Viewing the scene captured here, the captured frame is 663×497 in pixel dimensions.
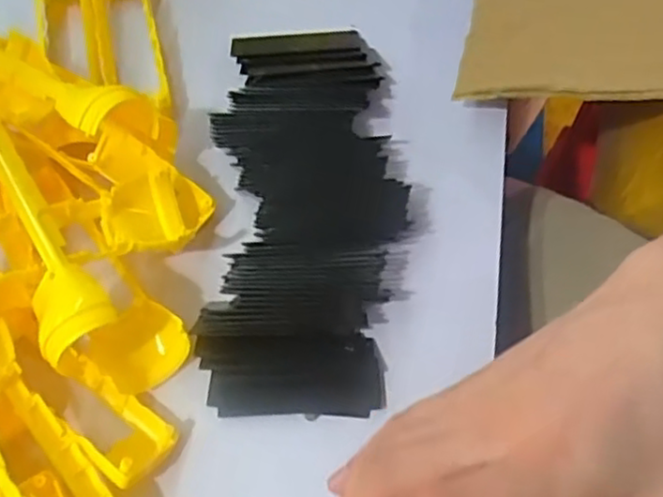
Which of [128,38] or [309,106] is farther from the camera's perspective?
[128,38]

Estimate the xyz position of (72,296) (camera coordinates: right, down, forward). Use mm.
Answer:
(-138, 26, 364)

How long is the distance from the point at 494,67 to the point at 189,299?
0.237m

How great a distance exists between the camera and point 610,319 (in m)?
0.263

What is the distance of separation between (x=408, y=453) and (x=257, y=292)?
16.2 centimetres

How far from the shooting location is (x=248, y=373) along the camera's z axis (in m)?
0.388

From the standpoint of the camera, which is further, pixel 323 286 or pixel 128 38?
pixel 128 38

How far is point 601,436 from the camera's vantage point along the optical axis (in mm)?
234

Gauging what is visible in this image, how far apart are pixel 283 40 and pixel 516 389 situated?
33.2 centimetres

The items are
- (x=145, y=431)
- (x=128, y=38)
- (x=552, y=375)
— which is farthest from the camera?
(x=128, y=38)

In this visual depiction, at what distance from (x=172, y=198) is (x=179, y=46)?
15.7cm

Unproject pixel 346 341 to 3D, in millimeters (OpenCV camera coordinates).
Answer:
(9, 53, 391)

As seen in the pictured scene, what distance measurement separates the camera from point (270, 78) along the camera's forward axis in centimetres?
46.5

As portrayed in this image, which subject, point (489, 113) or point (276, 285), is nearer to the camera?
point (276, 285)

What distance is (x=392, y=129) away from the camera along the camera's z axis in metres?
0.472

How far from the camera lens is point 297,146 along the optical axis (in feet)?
1.414

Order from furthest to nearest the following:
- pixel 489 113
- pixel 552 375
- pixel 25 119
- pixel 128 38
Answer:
pixel 128 38 → pixel 489 113 → pixel 25 119 → pixel 552 375

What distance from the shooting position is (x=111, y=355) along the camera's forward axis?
39.6 centimetres

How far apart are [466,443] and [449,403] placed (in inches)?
0.97

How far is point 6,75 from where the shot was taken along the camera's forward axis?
421 millimetres

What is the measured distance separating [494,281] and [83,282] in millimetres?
235

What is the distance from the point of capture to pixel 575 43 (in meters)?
0.426

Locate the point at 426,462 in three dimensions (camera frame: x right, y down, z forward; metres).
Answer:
(0.035, 0.079, 0.252)
